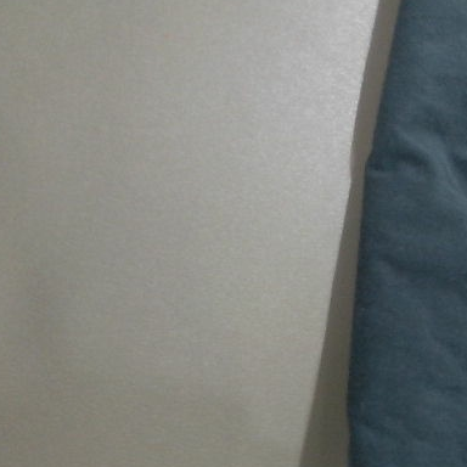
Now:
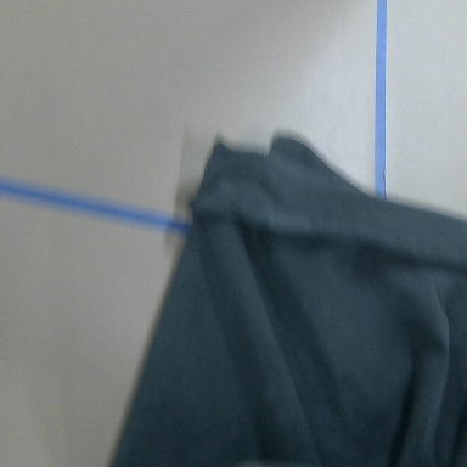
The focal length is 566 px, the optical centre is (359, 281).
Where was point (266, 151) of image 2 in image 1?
out of view
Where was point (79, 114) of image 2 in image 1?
out of view
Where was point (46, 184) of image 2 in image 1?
out of view
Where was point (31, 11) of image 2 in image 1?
out of view
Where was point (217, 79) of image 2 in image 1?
out of view
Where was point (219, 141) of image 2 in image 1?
out of view
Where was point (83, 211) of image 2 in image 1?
out of view
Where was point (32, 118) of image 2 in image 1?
out of view
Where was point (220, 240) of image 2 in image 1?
out of view
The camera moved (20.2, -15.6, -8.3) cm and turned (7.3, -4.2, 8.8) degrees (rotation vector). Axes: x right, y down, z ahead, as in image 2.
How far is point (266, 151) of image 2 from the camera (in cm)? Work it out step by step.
Same point in image 1: out of view, so can't triangulate
Depth by eye ≈ 43.6 cm
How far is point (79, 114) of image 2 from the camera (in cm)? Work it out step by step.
Same point in image 1: out of view, so can't triangulate
Depth by eye ≈ 38.2 cm
